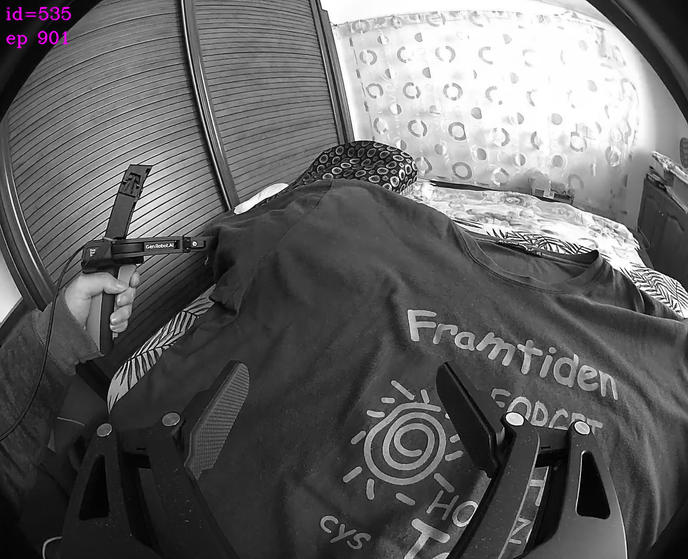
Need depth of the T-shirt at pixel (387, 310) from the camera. around 0.260 m
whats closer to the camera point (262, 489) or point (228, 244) point (262, 489)
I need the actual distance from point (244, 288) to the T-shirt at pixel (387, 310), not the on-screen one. around 0.149 m
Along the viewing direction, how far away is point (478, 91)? around 1.272 m
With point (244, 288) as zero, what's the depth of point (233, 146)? around 0.483 m
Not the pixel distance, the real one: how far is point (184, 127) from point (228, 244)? around 0.651 m
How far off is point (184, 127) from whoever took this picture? around 0.603 m
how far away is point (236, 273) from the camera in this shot around 0.270 m
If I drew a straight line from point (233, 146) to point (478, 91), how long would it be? around 1.667 m
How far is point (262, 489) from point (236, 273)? around 0.210 m
